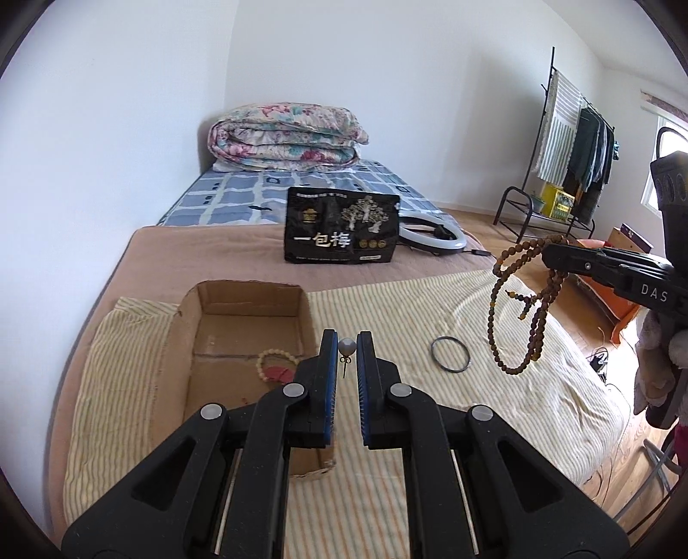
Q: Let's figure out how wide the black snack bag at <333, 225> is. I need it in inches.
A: 5.8 inches
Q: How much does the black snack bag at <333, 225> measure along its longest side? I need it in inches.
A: 9.1 inches
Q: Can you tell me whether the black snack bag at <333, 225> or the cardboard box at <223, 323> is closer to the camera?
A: The cardboard box
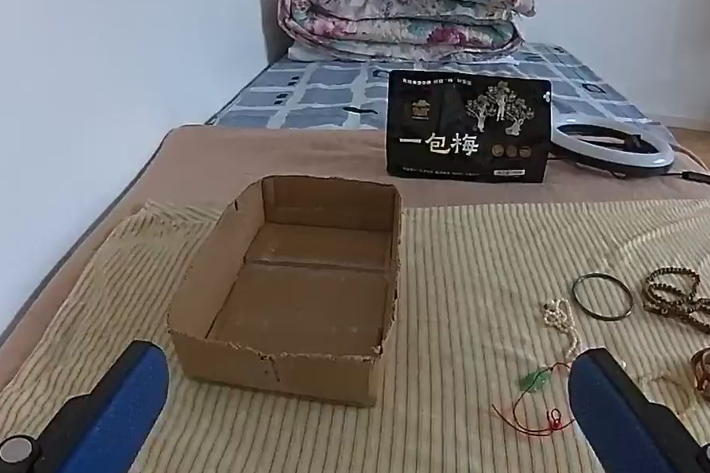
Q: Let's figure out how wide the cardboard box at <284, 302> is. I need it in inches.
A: 7.6 inches
